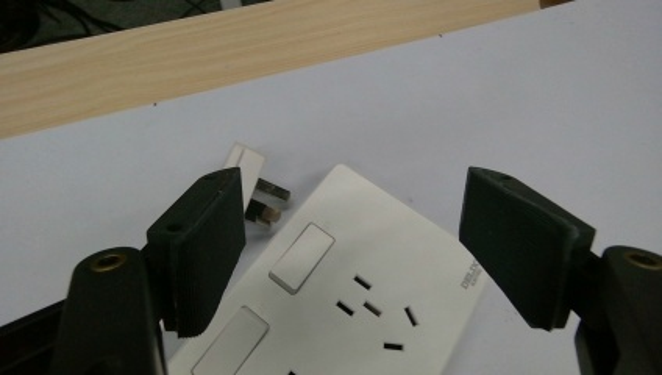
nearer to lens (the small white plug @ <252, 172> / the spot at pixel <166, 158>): The small white plug @ <252, 172>
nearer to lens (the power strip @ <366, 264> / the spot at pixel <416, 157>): The power strip @ <366, 264>
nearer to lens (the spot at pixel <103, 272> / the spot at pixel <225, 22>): The spot at pixel <103, 272>
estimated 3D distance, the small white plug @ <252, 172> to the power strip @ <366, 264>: 6.4 centimetres
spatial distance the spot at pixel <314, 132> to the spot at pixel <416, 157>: 6.1 centimetres
